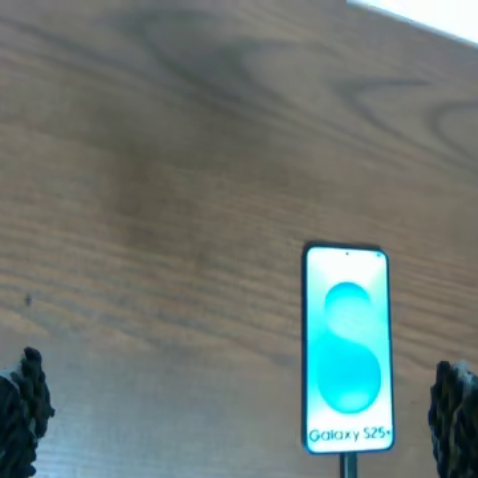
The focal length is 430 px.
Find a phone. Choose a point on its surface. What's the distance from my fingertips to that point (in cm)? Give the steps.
Where the fingertips would meet: pixel (239, 392), depth ≈ 9.5 cm
Phone: pixel (348, 347), depth ≈ 33.7 cm
Ahead = object depth - fingertip depth = 33.7 - 9.5 = 24.2 cm
Right of the fingertips ≈ 8.3 cm
Down from the fingertips ≈ 5.0 cm
Distance = sqrt(ahead^2 + right^2 + down^2) = sqrt(24.2^2 + 8.3^2 + 5.0^2) = 26.1 cm
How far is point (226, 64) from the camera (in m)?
0.366
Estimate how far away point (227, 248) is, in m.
0.335
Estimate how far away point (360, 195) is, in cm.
37.7
